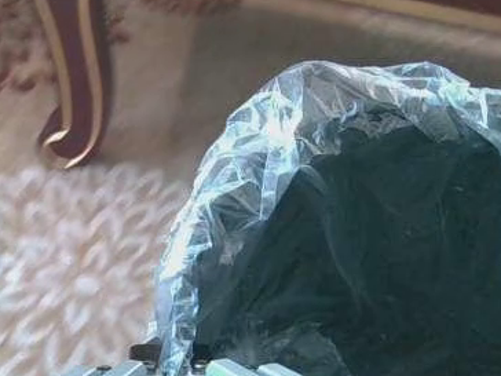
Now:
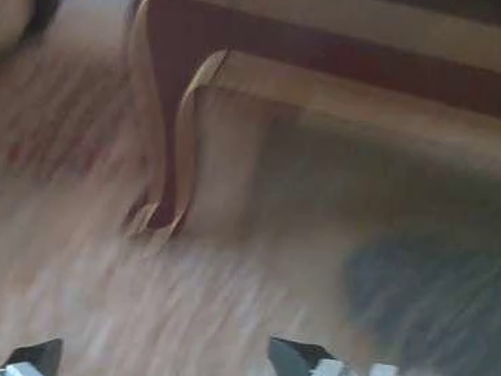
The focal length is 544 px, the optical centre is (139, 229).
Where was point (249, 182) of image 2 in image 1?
[177, 93]
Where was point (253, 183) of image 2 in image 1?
[182, 94]
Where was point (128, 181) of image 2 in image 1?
[41, 101]
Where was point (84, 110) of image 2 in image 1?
out of view
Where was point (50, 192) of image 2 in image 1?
out of view
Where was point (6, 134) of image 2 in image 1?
out of view
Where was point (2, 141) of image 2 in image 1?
out of view
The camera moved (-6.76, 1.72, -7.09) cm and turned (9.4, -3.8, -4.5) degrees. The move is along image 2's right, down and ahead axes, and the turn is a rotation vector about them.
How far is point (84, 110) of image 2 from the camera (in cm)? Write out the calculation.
In image 1: out of view, so can't triangulate
Depth ≈ 112.2 cm
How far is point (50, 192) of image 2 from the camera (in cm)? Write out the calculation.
In image 1: out of view, so can't triangulate
Depth ≈ 90.7 cm
